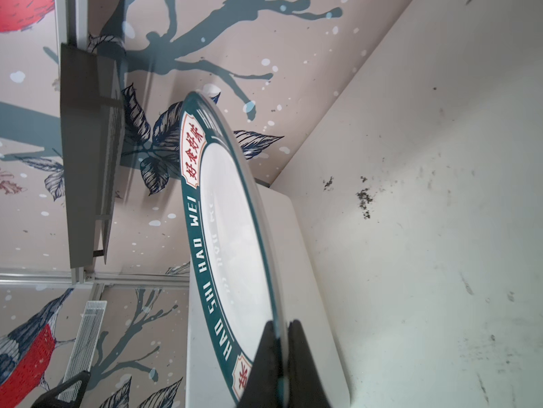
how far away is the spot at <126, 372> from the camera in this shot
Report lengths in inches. 31.0in
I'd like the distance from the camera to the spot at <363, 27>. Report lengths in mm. 374mm
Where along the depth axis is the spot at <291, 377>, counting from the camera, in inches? 2.7in
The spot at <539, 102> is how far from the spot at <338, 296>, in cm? 31.6cm
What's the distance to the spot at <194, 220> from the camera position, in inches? 7.9in
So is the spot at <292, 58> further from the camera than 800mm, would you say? No
